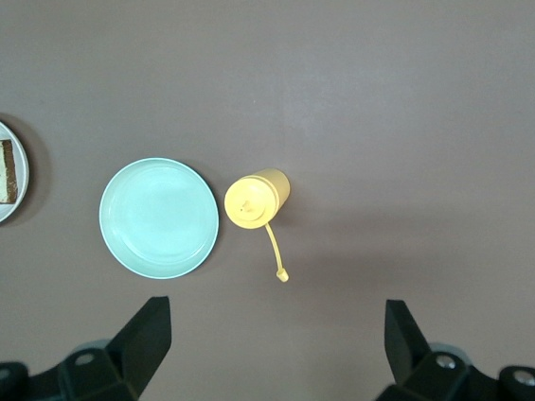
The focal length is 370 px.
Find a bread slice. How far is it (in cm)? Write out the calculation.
Position in the image: (7, 162)
Endpoints: (8, 140), (8, 203)
Size in pixels = 203 - 140 = 63 px
Physical size ~ 10.7 cm
Distance from the camera = focal length * physical size / size in pixels = 370 * 10.7 / 63 = 62.8 cm
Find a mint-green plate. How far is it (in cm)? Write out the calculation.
Position in the image: (158, 214)
Endpoints: (159, 158), (159, 278)
Size in pixels = 278 - 158 = 120 px
Physical size ~ 19.8 cm
Distance from the camera = focal length * physical size / size in pixels = 370 * 19.8 / 120 = 61.0 cm
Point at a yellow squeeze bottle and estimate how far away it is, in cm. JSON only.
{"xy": [256, 198], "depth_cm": 43.1}
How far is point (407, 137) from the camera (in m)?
0.578
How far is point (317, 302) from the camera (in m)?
0.608
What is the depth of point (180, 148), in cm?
60.2
